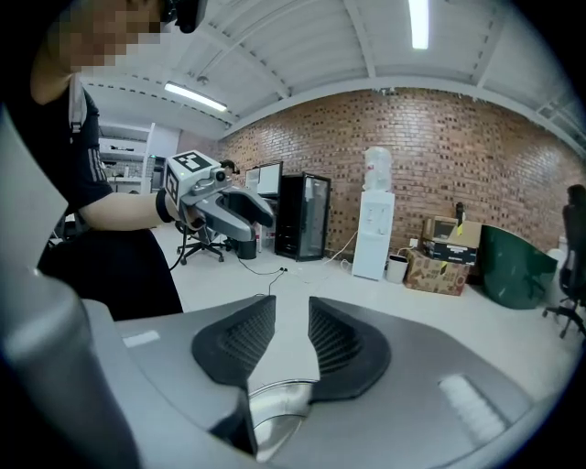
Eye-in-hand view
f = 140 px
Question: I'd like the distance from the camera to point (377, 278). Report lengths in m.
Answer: 1.2 metres.

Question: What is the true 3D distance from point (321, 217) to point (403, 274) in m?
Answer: 1.1 metres.

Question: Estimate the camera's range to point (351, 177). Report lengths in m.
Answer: 1.6 metres.

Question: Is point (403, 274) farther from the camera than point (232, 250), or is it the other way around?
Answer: Point (232, 250).

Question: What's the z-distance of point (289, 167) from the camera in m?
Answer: 2.0 metres.

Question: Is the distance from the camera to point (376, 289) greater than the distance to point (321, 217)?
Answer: No.

